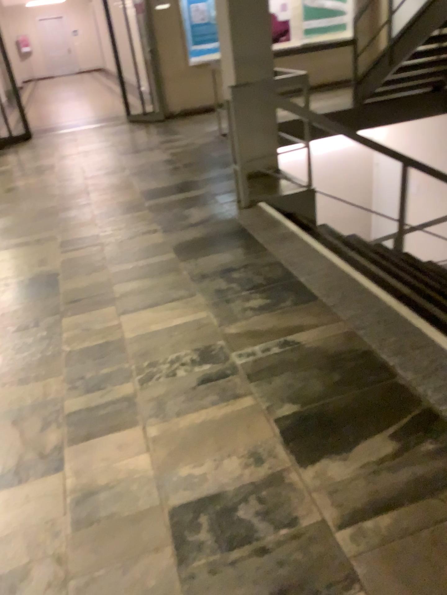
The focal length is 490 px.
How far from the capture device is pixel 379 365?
2.07m

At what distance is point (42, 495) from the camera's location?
5.51 feet

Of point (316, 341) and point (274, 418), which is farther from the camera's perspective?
point (316, 341)

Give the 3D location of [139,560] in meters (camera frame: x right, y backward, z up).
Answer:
(-0.24, -1.42, -0.78)

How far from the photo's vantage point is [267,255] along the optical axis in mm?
3150

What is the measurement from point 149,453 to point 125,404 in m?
0.31

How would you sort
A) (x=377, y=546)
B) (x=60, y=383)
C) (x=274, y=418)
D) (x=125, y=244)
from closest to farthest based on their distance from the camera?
1. (x=377, y=546)
2. (x=274, y=418)
3. (x=60, y=383)
4. (x=125, y=244)

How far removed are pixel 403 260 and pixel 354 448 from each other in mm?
2113

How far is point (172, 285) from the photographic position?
293 centimetres

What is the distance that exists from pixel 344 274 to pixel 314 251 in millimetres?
386

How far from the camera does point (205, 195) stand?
14.3 ft

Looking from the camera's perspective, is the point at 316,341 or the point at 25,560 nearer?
the point at 25,560

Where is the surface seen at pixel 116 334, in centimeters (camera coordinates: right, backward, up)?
(-55, -252, -23)

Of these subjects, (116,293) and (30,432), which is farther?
(116,293)

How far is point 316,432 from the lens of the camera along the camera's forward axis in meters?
1.77

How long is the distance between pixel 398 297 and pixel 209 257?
121 centimetres

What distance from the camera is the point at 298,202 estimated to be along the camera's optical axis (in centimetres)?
418

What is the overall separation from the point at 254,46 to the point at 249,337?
3.00 m

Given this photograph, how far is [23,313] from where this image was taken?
288 centimetres

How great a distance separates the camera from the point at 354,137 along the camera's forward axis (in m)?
4.27

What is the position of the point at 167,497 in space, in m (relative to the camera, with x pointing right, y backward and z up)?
(-0.18, -1.61, -0.68)

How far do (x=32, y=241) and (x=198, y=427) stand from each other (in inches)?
104

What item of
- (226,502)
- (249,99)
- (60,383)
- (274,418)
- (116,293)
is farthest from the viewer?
(249,99)
